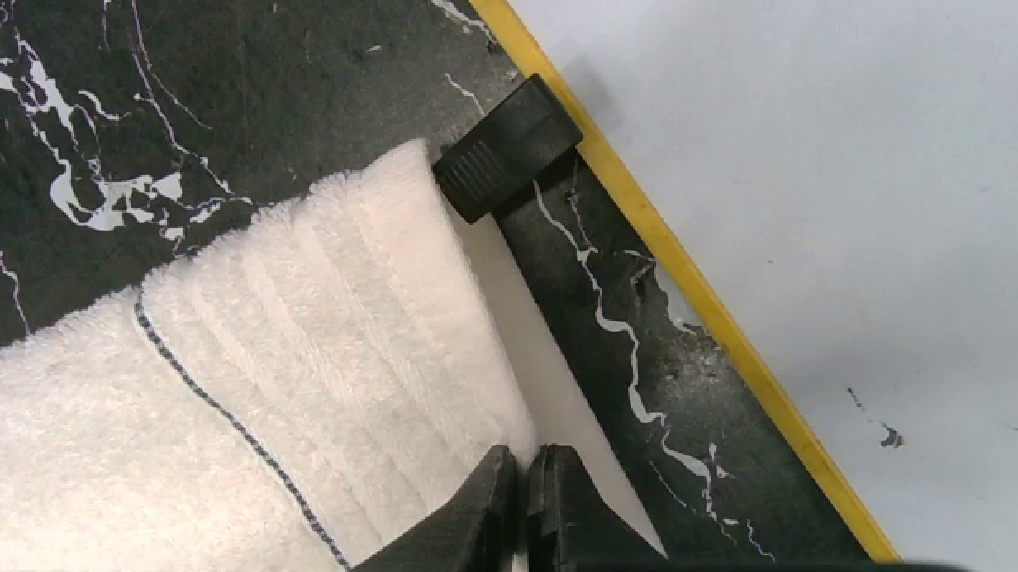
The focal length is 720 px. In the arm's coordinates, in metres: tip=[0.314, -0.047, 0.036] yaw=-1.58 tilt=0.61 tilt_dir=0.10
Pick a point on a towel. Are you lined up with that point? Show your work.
Towel: pixel (232, 427)
Going straight down, the gripper lands at: (533, 434)
Error right in the image ≈ -0.066 m
Error up in the image ≈ 0.004 m
Image right, in the arm's axes = (cos(yaw), sin(yaw)) = (cos(-1.58), sin(-1.58)) = (-0.009, -1.000)
Image up, in the arm's axes = (-sin(yaw), cos(yaw)) = (1.000, -0.009)
Move = error right × image right + error up × image up = -0.066 × (-0.009, -1.000) + 0.004 × (1.000, -0.009) = (0.005, 0.066) m
New position = tip + move = (0.314, -0.047) + (0.005, 0.066) = (0.319, 0.019) m
Length of the move = √(0.005² + 0.066²) = 0.066 m
Lined up (within 0.02 m)? 0.066 ≥ 0.02, so no
